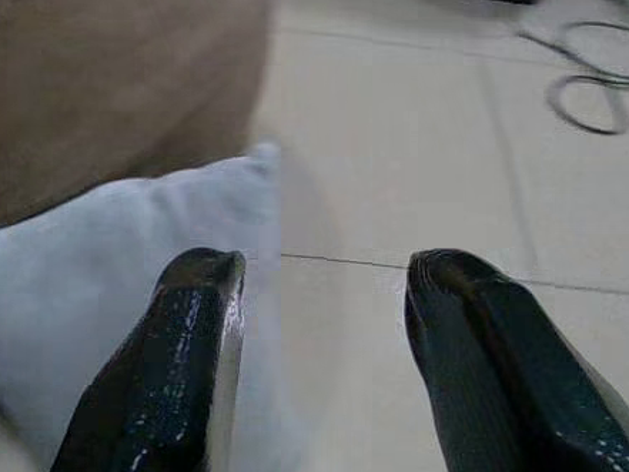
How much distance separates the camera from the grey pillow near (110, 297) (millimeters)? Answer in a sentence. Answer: The grey pillow near (110, 297) is at a depth of 385 mm.
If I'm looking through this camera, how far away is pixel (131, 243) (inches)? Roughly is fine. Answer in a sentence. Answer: Along the camera's viewing axis, pixel (131, 243) is 15 in out.
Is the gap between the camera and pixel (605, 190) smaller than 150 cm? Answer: yes
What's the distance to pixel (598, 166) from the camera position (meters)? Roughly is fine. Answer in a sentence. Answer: The distance from the camera to pixel (598, 166) is 1.01 m.
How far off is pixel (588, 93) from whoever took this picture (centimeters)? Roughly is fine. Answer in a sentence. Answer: The distance between the lens and pixel (588, 93) is 114 cm.
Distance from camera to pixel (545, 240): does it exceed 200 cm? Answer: no
